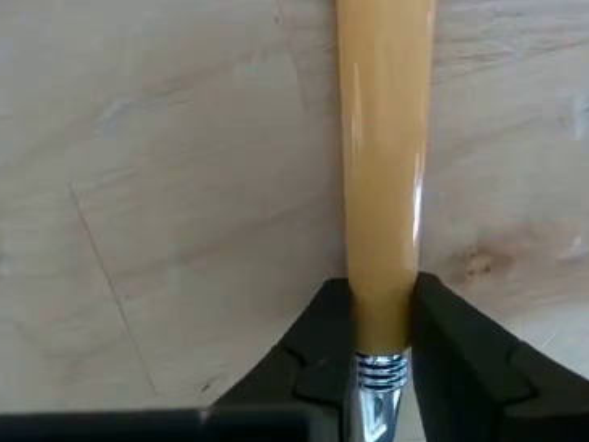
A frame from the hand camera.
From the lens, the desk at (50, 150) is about 3.4 inches away.
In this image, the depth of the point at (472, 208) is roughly 3.6 inches.
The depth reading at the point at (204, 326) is 3.8 inches.
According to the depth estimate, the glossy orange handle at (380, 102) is 3.2 inches from the camera.
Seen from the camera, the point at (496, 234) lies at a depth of 3.7 inches.
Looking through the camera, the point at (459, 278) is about 3.8 inches away.
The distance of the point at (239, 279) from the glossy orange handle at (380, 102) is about 1.6 inches.
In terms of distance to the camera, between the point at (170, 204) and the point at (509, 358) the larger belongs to the point at (170, 204).
